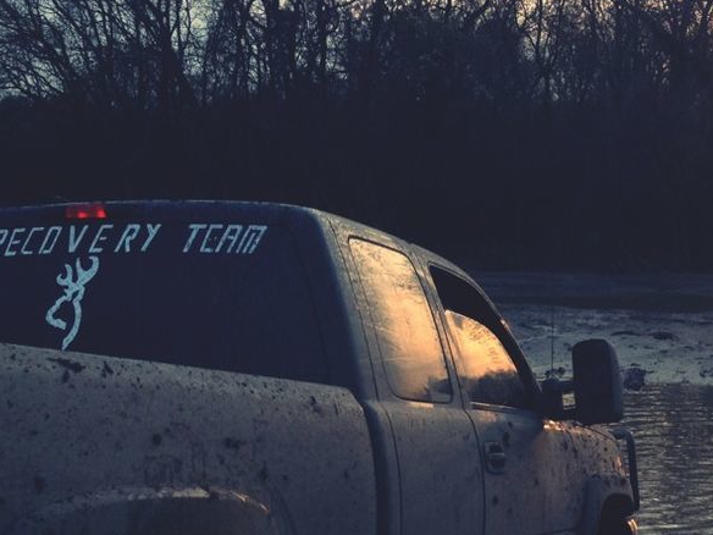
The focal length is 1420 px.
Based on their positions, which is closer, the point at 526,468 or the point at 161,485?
the point at 161,485

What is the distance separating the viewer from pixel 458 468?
180 inches

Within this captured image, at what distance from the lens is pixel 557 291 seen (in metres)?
32.3

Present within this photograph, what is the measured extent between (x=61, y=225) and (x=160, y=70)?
128 feet

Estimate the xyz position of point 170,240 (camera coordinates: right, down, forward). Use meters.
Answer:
(-0.56, -0.08, 4.42)

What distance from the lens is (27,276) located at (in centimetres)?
451

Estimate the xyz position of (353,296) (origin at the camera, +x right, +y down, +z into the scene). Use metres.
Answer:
(-0.01, 0.09, 4.26)

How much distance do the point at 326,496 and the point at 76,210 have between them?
53.7 inches

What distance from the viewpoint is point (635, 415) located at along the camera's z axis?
1550cm

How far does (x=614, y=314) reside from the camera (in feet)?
83.6

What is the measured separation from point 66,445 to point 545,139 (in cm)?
3807

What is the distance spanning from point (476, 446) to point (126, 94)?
38.5 m

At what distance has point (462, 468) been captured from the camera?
180 inches

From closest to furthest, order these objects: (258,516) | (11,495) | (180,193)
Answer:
(11,495)
(258,516)
(180,193)

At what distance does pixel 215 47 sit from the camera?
42.8 m

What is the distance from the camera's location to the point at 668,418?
1542 centimetres

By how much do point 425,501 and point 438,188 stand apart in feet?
118

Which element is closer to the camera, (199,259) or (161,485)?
(161,485)

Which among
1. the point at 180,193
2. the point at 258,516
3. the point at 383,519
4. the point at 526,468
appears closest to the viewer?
the point at 258,516

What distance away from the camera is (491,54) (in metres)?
41.4

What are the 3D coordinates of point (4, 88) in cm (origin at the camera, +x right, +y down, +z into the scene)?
(-968, -493, 4112)

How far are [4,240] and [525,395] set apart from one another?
207 centimetres

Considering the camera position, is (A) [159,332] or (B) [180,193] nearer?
(A) [159,332]
